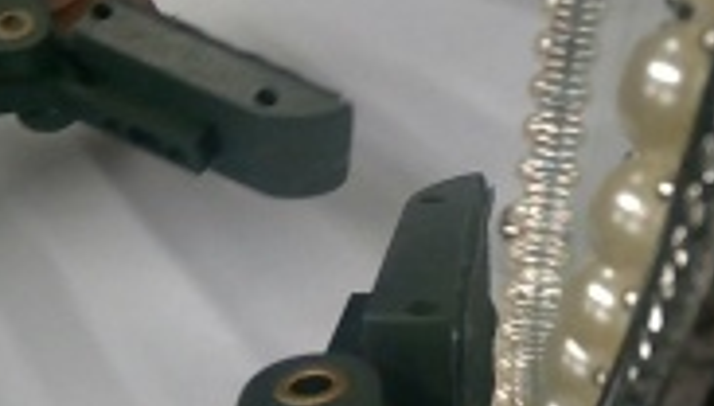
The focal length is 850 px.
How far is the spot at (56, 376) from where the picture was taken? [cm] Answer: 21.3 centimetres.
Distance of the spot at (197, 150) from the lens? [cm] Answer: 14.0 centimetres.
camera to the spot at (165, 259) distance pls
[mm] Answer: 224 millimetres.
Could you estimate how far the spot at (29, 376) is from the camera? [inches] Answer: 8.5 inches.
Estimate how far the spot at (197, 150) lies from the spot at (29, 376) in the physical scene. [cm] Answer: 10.4 centimetres.
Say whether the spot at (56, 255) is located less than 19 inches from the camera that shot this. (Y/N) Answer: Y.
